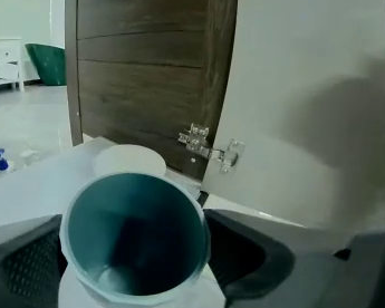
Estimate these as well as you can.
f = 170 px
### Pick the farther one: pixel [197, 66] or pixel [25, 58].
Pixel [25, 58] lies farther out.

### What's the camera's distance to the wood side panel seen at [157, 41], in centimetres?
Its depth is about 24.4 centimeters.

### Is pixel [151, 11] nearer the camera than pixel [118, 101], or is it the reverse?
Pixel [151, 11] is closer to the camera.

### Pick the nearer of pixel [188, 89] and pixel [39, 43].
Closer: pixel [188, 89]

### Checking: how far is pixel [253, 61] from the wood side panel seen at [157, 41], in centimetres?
15.7 centimeters or so.

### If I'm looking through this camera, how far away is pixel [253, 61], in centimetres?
It's 20.5 centimeters away.

